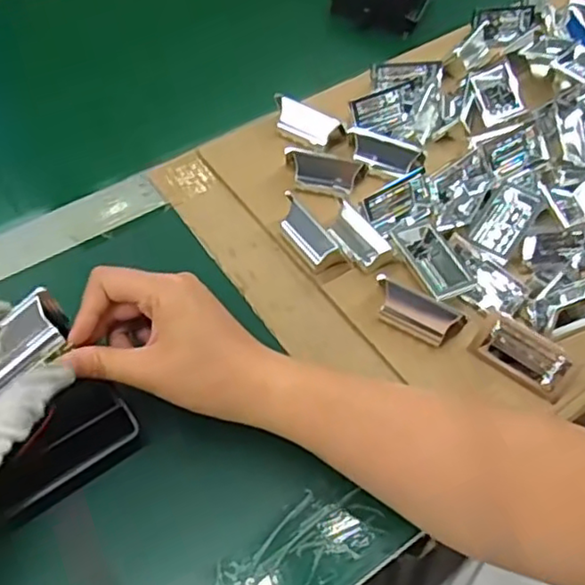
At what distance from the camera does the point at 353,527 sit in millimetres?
387

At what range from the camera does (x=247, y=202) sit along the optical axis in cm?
51.3

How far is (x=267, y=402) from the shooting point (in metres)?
0.364

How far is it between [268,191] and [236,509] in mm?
244

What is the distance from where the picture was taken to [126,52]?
3.117ft

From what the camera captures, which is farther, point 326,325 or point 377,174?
point 377,174

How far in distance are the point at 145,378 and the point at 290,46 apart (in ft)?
2.279

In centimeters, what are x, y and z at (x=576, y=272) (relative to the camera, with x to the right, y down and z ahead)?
(20.7, -1.5, 48.5)

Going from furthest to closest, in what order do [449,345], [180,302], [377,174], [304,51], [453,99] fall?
[304,51] → [453,99] → [377,174] → [449,345] → [180,302]

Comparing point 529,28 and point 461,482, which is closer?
point 461,482

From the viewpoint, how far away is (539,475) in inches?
13.98

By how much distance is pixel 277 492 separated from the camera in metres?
0.396

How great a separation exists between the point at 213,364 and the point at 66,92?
77.2cm

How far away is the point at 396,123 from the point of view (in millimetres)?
578

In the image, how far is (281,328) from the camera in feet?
1.491

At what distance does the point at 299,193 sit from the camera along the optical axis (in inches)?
20.40

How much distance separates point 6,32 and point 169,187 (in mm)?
593

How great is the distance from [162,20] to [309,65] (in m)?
0.223

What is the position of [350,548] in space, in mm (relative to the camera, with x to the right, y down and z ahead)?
(33, 146, 381)

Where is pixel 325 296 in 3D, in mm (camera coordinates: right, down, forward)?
(23, 2, 469)

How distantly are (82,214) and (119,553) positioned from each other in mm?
253

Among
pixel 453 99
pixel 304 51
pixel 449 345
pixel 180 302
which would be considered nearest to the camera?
pixel 180 302

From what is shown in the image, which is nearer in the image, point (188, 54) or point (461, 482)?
point (461, 482)
